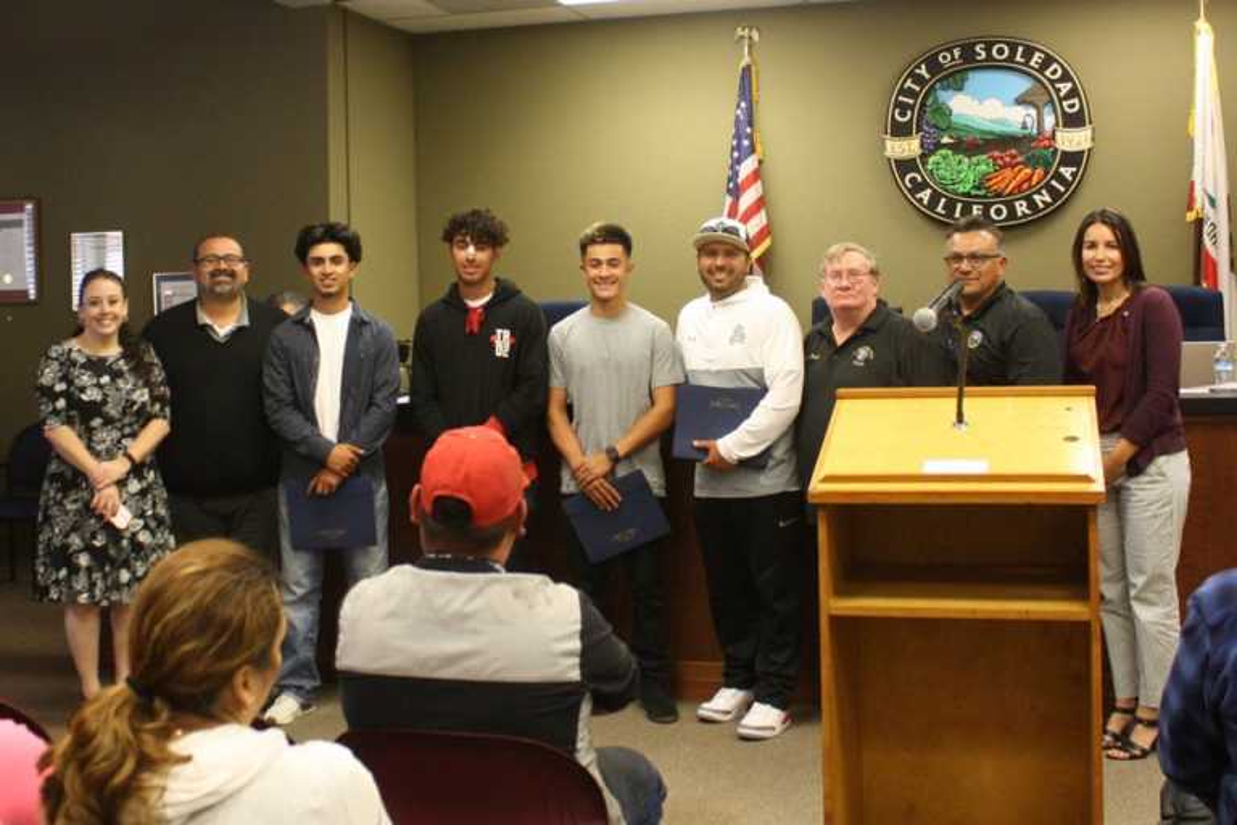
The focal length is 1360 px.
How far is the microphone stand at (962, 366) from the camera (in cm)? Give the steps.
Edges: (962, 316), (961, 429)
Physical size across the line of sight ~ 22.8 cm
Apparent size = sqrt((962 - 961)**2 + (429 - 316)**2) = 113 px
Distance = focal length * physical size / apparent size = 1360 * 22.8 / 113 = 274.4 cm
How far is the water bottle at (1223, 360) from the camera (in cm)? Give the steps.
Edges: (1224, 340), (1224, 384)
Physical size across the line of sight ~ 16.5 cm
Apparent size = 384 - 340 = 44 px
Distance = focal length * physical size / apparent size = 1360 * 16.5 / 44 = 510.0 cm
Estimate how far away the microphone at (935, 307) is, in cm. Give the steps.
Edges: (911, 323), (961, 285)
Physical size across the line of sight ~ 11.8 cm
Apparent size = sqrt((961 - 911)**2 + (323 - 285)**2) = 63 px
Distance = focal length * physical size / apparent size = 1360 * 11.8 / 63 = 254.7 cm
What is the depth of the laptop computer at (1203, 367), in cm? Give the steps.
Edges: (1202, 341), (1202, 387)
Physical size across the line of sight ~ 17.1 cm
Apparent size = 387 - 341 = 46 px
Distance = focal length * physical size / apparent size = 1360 * 17.1 / 46 = 505.6 cm
